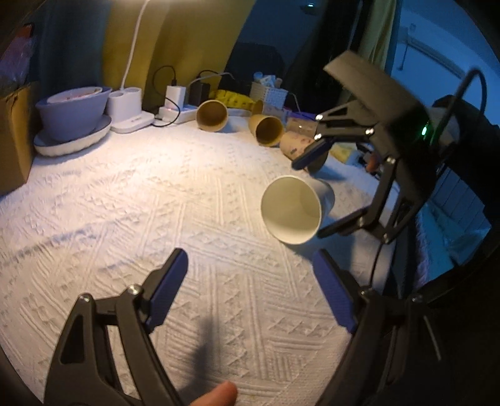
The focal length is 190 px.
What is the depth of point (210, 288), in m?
0.140
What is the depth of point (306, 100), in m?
1.095
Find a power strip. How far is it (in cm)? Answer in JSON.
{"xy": [186, 114], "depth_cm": 40.3}
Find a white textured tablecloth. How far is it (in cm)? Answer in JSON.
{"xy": [125, 203], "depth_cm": 17.7}
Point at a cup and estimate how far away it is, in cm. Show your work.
Pixel: (292, 209)
Edges: (289, 244), (299, 177)
Apparent size = √((299 − 289)² + (244 − 177)²) = 68 px
True size ≈ 7.1 cm
Depth = focal length × true size ÷ apparent size = 190 × 7.1 ÷ 68 = 19.8 cm
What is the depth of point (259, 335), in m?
0.118
